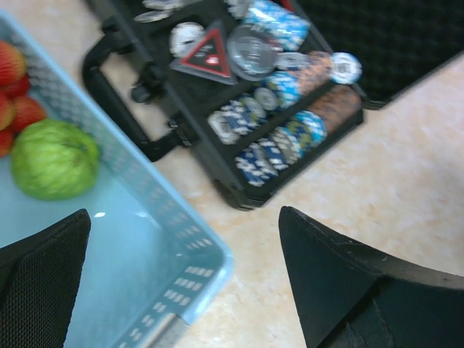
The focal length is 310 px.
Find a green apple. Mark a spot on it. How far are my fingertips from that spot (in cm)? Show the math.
Where the fingertips would meet: at (186, 214), depth: about 14.9 cm
Green apple: at (56, 152), depth: about 24.6 cm
Ahead = object depth - fingertip depth = 24.6 - 14.9 = 9.7 cm
Right of the fingertips: about -10.3 cm
Down from the fingertips: about -3.6 cm
Distance = sqrt(ahead^2 + right^2 + down^2) = sqrt(9.7^2 + (-10.3)^2 + (-3.6)^2) = 14.6 cm
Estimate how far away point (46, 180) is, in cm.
24.5
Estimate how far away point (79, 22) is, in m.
0.362
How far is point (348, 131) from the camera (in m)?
0.370
